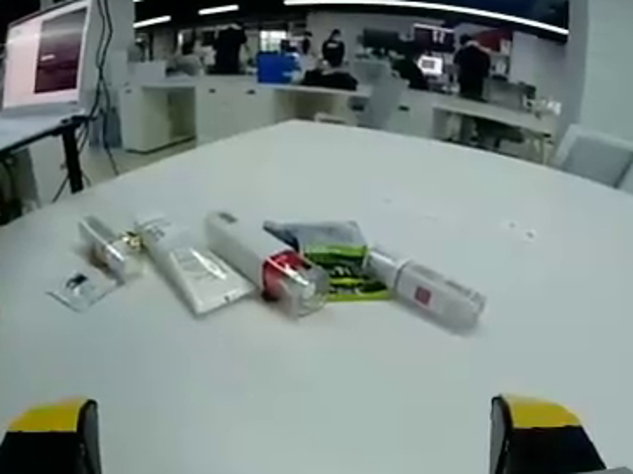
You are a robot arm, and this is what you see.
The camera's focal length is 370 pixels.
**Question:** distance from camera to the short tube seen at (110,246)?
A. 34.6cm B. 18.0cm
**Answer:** A

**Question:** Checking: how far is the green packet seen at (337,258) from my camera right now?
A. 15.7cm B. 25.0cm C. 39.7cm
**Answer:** C

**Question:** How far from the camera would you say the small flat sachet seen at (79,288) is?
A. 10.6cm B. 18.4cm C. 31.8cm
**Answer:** C

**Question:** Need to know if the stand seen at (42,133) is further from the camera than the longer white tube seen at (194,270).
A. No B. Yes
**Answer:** B

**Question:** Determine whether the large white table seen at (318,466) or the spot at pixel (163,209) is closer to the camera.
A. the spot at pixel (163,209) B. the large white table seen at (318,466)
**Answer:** B

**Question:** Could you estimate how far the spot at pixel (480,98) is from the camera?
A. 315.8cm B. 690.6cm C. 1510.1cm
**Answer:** A

